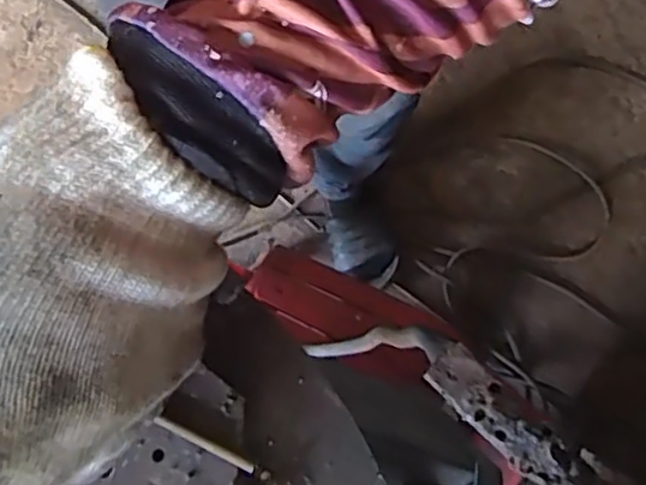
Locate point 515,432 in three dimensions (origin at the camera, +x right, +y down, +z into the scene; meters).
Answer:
(0.071, 0.069, 0.270)

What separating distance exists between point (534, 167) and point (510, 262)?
0.178 meters

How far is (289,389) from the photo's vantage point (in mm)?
306

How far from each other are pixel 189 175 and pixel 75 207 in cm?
3.1

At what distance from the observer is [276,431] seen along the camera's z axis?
304 millimetres

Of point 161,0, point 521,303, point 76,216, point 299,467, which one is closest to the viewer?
point 76,216

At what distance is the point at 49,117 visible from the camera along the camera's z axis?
19.5cm

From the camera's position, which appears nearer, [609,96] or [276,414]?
[276,414]

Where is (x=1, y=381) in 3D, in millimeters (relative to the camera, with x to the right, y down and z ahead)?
(-82, 35, 187)

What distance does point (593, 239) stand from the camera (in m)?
1.146

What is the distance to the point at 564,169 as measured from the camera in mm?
1182

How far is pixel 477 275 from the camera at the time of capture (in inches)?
44.66

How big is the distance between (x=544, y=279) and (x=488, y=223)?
12.3 cm

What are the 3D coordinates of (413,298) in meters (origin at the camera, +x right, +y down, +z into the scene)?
(0.139, 0.085, 1.116)

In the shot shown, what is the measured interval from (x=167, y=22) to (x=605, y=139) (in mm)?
1125

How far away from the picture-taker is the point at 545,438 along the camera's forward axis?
265 millimetres

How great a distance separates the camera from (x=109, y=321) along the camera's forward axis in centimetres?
19.8

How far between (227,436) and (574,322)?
3.156ft

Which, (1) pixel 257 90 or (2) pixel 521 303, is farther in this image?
(2) pixel 521 303

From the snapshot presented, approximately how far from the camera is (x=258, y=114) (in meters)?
0.202

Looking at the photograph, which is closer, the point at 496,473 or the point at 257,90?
the point at 257,90

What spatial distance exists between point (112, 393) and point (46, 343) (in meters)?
0.025

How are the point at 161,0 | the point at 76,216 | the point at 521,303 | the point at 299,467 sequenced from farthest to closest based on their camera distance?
the point at 521,303
the point at 161,0
the point at 299,467
the point at 76,216
